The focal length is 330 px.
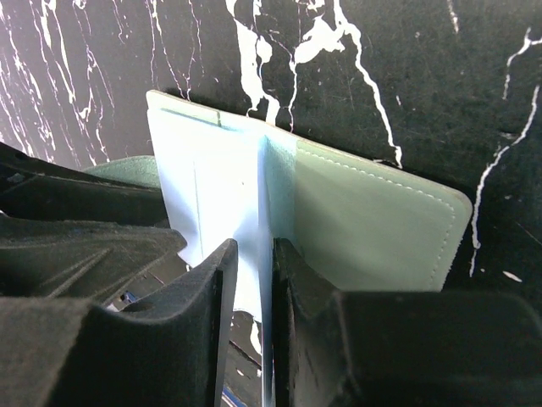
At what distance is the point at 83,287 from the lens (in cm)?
15.7

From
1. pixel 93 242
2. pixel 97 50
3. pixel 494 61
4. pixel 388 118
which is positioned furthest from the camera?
pixel 97 50

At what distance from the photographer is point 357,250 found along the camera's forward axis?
0.395 ft

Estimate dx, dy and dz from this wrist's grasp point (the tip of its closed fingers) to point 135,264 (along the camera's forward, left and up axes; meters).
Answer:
(0.018, 0.060, -0.012)

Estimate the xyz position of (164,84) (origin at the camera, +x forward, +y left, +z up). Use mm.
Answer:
(171, 55, 63)

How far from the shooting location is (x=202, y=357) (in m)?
0.07

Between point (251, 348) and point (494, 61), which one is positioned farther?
point (251, 348)

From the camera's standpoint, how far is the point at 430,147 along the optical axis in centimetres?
9.4

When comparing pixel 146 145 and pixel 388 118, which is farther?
pixel 146 145

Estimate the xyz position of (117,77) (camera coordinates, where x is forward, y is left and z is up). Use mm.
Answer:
(202, 94, 79)

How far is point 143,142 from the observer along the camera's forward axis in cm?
21.0

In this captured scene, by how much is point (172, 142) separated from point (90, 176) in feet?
0.17

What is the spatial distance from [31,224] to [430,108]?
15.9 cm

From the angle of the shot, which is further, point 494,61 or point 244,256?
point 244,256

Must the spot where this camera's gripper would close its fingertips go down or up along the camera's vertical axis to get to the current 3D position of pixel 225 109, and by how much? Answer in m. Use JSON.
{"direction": "up", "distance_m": 0.059}

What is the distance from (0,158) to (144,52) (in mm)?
87

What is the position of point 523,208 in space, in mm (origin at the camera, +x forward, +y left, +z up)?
(84, -64, 0)

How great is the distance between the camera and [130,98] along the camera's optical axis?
0.657ft

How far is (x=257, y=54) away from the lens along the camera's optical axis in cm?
12.3

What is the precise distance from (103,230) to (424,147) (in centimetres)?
13.9

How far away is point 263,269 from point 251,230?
0.02 metres

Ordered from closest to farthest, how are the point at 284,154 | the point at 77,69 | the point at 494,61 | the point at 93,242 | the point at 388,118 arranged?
the point at 494,61, the point at 388,118, the point at 284,154, the point at 93,242, the point at 77,69

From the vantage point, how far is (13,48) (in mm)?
320

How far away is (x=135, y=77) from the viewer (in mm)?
187

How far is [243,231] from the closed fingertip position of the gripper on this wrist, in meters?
0.01

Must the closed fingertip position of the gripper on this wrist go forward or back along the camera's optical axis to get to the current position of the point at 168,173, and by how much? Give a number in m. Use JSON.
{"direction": "forward", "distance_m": 0.035}

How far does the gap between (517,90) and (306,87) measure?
61 millimetres
